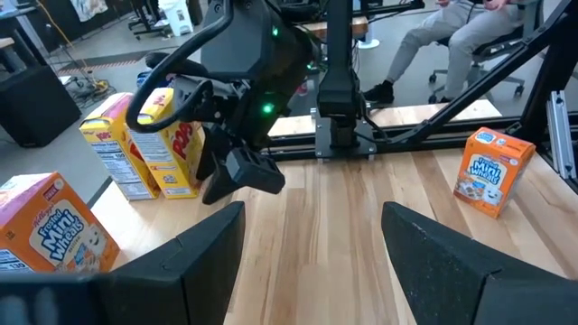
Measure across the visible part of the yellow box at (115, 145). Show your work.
Real span ≈ 12.9 cm
Opposite edges: (103, 103), (131, 199)
Apparent span = √((131 - 103)² + (199 - 103)²) = 100 px
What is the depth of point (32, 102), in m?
2.712
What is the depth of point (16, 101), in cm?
258.0
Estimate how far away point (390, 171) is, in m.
0.584
